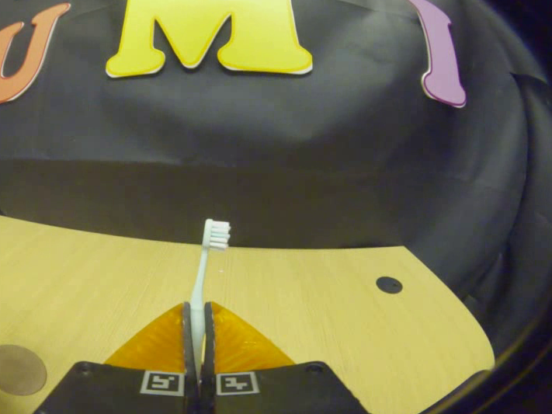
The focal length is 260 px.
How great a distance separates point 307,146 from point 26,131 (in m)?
0.541

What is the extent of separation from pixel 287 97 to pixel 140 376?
42.3cm

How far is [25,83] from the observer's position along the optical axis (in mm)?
266

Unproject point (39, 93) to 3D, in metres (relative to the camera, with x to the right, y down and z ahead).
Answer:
(-0.435, -0.276, 0.296)

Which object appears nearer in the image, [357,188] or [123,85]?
[123,85]

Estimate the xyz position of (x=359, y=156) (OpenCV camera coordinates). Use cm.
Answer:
(15.5, -9.9, 43.5)

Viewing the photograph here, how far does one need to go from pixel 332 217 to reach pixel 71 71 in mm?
600

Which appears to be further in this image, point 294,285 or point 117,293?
point 294,285

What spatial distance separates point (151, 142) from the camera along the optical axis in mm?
377

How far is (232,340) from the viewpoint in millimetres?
98

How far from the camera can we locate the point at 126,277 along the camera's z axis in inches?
12.72

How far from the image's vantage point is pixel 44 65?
0.280 metres

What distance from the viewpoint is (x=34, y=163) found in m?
0.328

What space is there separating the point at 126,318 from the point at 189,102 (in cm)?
37.6

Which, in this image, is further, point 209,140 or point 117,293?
point 209,140

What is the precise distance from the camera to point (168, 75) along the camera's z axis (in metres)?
0.349

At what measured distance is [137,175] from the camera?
39.3 centimetres
